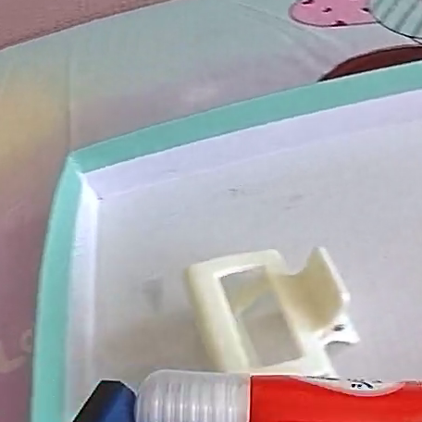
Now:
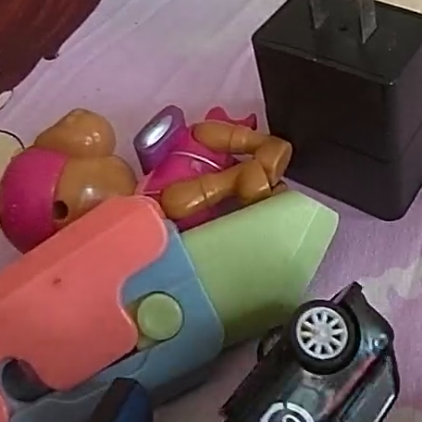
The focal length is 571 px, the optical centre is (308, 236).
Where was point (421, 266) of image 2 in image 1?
out of view
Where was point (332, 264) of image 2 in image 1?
out of view
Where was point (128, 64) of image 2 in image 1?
out of view
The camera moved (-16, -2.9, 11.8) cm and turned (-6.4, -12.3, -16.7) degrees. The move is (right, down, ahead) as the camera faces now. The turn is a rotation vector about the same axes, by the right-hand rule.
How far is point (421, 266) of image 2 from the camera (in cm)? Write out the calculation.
Match in image 1: out of view, so can't triangulate
Estimated depth ~ 14.2 cm
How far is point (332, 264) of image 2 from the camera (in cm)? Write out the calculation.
Match in image 1: out of view, so can't triangulate
Estimated depth ~ 14.7 cm
